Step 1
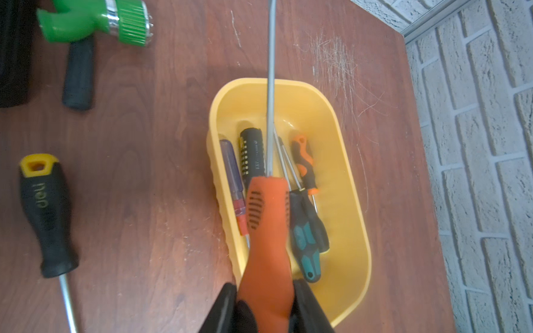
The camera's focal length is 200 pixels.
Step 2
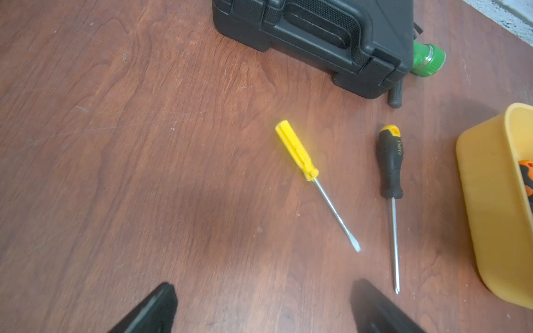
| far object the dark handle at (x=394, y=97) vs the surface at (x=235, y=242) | dark handle at (x=394, y=97) |
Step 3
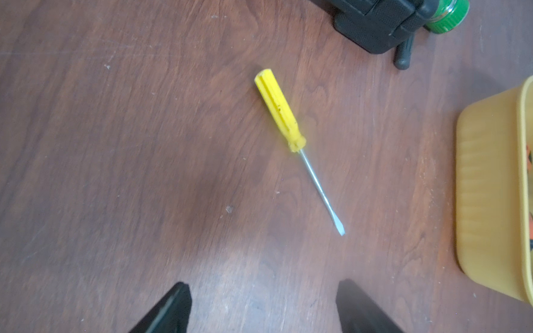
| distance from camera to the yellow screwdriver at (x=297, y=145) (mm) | 179 |
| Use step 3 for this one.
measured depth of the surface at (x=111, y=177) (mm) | 139 |
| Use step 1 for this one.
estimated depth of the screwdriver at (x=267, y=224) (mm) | 75 |
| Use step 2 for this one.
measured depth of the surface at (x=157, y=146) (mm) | 198 |
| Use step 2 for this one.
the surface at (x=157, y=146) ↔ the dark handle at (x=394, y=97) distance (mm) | 311 |
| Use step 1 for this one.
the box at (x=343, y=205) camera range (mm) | 267 |
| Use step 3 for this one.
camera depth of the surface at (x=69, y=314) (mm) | 125 |
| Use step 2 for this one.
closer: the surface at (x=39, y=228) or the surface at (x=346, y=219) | surface at (x=39, y=228) |
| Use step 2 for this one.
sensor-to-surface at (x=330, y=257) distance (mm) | 217 |
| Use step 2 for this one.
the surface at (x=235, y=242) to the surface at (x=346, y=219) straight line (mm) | 130 |
